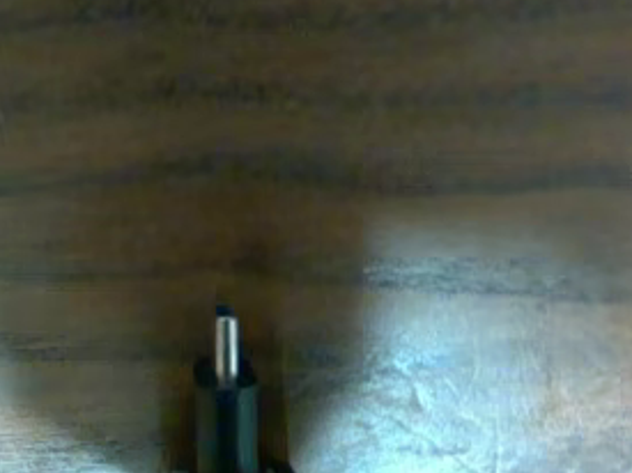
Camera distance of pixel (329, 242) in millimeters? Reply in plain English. 82 millimeters from the camera.
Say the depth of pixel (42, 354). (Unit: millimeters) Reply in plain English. Looks like 85 millimeters.
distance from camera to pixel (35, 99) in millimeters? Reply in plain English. Looks like 73 millimeters.
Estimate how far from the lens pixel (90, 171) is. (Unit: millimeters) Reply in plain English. Approximately 77 millimeters.
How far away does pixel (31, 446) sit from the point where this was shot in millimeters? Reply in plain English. About 90 millimeters.
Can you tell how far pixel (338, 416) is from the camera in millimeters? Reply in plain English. Approximately 91 millimeters.
